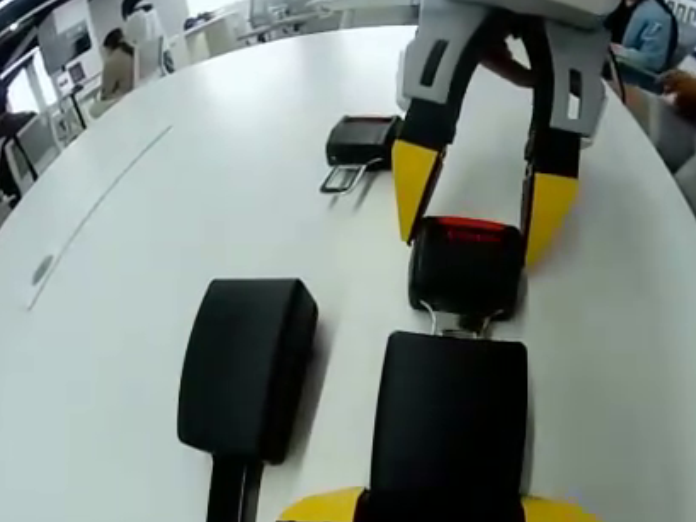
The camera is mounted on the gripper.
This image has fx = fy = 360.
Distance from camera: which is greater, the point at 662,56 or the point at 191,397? The point at 662,56.
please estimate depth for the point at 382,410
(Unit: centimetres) Roughly 10.4 cm.
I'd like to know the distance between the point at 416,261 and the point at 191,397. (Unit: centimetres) Roughly 11.3 cm.
